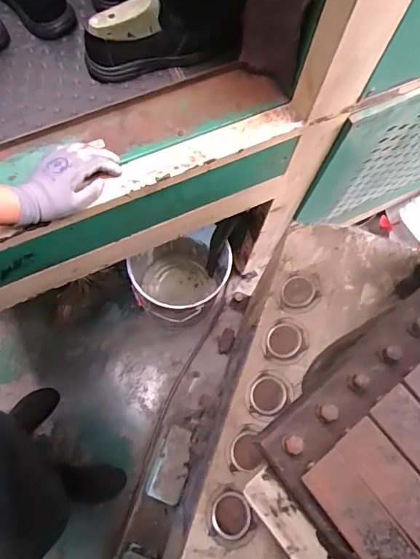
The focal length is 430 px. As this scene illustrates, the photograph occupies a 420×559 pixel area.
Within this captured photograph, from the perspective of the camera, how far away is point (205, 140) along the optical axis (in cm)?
69.4

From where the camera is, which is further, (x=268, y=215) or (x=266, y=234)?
(x=266, y=234)

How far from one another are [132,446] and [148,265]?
1.984 ft

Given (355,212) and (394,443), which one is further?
(355,212)

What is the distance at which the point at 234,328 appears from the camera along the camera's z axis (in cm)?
155.2

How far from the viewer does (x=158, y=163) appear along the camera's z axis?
0.674 metres

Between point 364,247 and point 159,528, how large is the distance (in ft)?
3.220

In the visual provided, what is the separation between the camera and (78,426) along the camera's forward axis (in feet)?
4.779

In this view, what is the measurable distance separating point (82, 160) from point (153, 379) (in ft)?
3.314

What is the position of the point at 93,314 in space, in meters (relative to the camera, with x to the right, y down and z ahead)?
(-0.425, 0.123, 1.581)

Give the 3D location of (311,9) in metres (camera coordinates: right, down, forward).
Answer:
(0.137, -0.366, 0.573)

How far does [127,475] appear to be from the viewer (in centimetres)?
139.6

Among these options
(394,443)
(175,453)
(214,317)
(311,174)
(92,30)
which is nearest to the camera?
(394,443)

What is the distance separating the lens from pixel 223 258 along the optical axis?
133.2 centimetres

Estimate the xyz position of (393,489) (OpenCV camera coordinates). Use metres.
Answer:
(0.176, 0.201, 0.436)

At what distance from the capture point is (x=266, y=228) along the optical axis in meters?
1.145

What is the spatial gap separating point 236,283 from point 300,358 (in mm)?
823

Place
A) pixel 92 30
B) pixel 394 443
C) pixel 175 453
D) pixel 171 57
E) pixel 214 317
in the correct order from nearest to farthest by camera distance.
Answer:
1. pixel 394 443
2. pixel 92 30
3. pixel 171 57
4. pixel 175 453
5. pixel 214 317

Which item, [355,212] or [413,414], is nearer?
[413,414]

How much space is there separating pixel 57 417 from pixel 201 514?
34.21 inches

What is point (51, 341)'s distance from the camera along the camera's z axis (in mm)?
1611

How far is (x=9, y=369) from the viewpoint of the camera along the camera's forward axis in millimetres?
1477

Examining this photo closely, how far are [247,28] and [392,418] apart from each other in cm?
61.0
